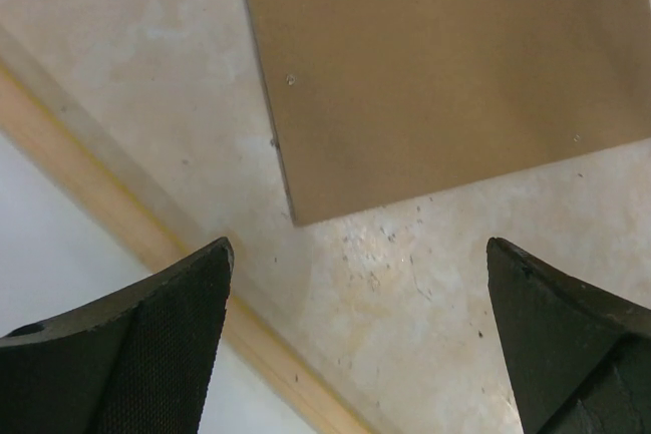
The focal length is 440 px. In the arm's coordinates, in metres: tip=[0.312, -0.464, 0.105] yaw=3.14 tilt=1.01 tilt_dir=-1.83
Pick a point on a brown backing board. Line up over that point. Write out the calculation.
Brown backing board: at (460, 65)
Going straight down, the gripper lands at: (300, 244)
Gap right in the picture ≈ 0.098 m
Gap up in the picture ≈ 0.108 m
Picture right, in the arm's axes = (cos(yaw), sin(yaw)) = (cos(3.14), sin(3.14)) = (-1.000, 0.002)
Picture up, in the arm's axes = (-sin(yaw), cos(yaw)) = (-0.002, -1.000)
Move = gap right * picture right + gap up * picture up = 0.098 * (-1.000, 0.002) + 0.108 * (-0.002, -1.000) = (-0.098, -0.108) m
Goal = tip + move = (0.312, -0.464) + (-0.098, -0.108) = (0.214, -0.572) m
Length of the move = sqrt((-0.098)^2 + (-0.108)^2) = 0.146 m
Lined up before the move (within 0.02 m)? 0.146 >= 0.02, so no
